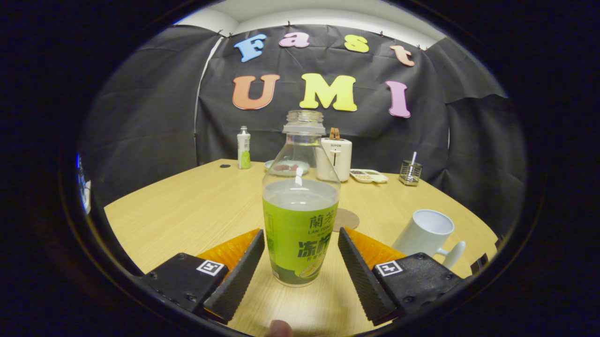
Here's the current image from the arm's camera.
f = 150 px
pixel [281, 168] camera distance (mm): 113
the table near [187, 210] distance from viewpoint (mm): 256
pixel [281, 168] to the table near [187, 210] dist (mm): 308
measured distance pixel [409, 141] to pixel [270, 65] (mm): 1064
